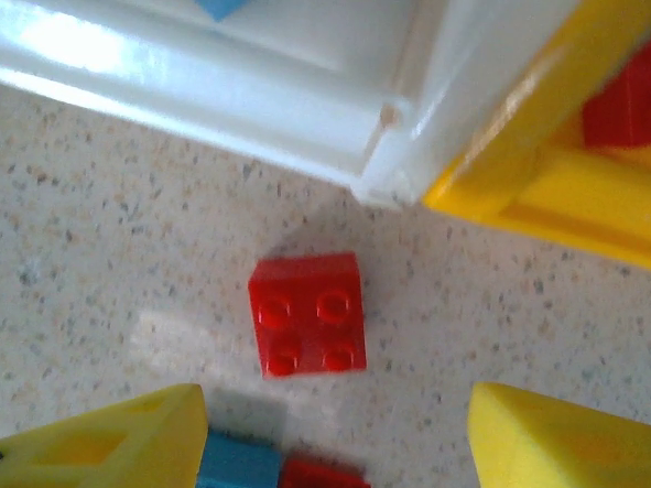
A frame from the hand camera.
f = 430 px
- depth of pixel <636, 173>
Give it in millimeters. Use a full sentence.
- The estimated depth of pixel <636, 173> from the camera is 88 millimeters.
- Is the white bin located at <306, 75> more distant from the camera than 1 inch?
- yes
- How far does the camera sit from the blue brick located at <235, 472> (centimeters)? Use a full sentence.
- From the lens, the blue brick located at <235, 472> is about 14.0 centimeters away.
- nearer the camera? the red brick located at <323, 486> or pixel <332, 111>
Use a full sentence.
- Looking at the red brick located at <323, 486> and pixel <332, 111>, what sits nearer the lens is pixel <332, 111>.
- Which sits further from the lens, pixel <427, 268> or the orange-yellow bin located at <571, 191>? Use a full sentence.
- Ranking the orange-yellow bin located at <571, 191> and pixel <427, 268> by depth, the farther comes out as pixel <427, 268>.
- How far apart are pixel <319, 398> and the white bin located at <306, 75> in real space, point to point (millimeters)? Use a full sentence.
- The vector from pixel <319, 398> to the white bin located at <306, 75> has a length of 111 millimeters.
